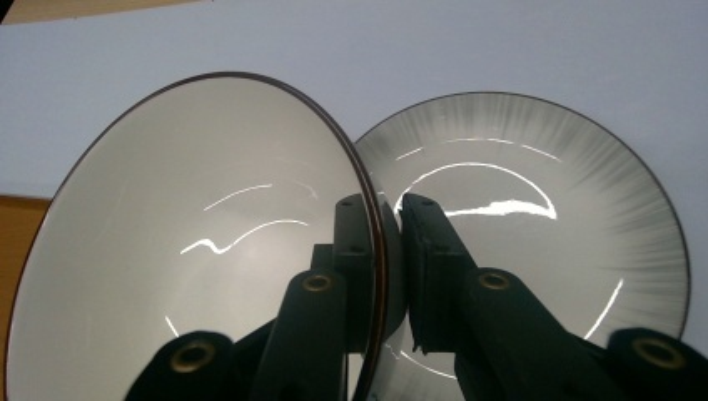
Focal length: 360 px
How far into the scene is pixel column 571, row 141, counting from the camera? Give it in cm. 20 cm
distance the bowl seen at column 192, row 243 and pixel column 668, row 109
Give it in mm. 268 mm
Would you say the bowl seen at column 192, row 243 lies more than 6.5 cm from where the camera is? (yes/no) yes
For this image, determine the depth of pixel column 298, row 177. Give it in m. 0.13 m
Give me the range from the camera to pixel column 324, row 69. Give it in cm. 29 cm
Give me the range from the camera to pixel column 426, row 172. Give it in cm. 23 cm
